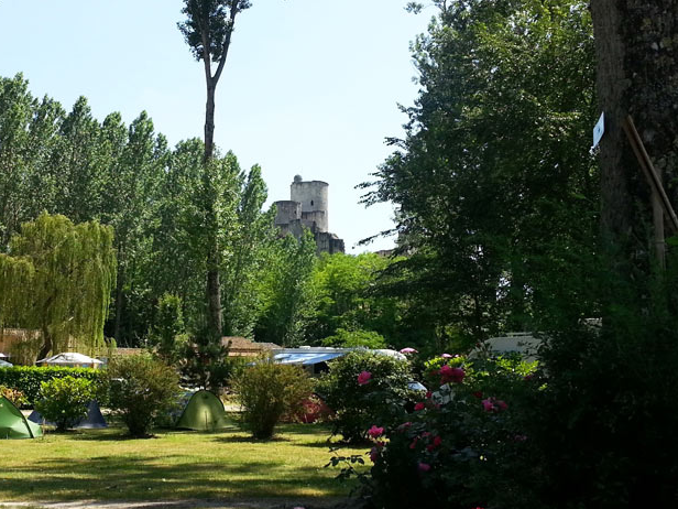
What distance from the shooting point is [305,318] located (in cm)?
6271

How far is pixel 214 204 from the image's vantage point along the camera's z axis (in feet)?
91.8

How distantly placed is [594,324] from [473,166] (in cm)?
1722

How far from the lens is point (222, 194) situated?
2828cm

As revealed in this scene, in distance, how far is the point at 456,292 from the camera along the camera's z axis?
21.6 m

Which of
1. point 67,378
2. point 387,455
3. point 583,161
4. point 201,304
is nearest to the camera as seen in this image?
point 387,455

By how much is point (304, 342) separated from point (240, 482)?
53.8 meters

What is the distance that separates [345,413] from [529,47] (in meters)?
8.47

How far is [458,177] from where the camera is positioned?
20006 mm

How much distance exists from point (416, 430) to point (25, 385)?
2296 centimetres

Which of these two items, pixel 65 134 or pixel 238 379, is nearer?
pixel 238 379

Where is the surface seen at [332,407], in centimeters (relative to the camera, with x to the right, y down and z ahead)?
(-12, 277, 1494)

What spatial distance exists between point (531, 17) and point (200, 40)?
44.2 feet

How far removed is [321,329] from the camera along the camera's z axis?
210 ft

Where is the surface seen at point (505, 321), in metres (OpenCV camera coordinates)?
(0.83, 0.33, 4.18)

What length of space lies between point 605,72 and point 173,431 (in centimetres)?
1711

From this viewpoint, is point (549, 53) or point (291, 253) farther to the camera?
point (291, 253)

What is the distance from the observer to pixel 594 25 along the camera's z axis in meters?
5.03

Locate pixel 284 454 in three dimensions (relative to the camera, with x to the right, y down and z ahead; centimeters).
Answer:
(-90, 330, 1351)

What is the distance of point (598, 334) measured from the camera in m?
3.32

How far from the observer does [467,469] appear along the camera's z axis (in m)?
4.39

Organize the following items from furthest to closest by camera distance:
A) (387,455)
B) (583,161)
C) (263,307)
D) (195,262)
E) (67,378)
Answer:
(263,307) > (195,262) > (67,378) > (583,161) > (387,455)

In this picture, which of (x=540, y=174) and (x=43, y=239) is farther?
(x=43, y=239)
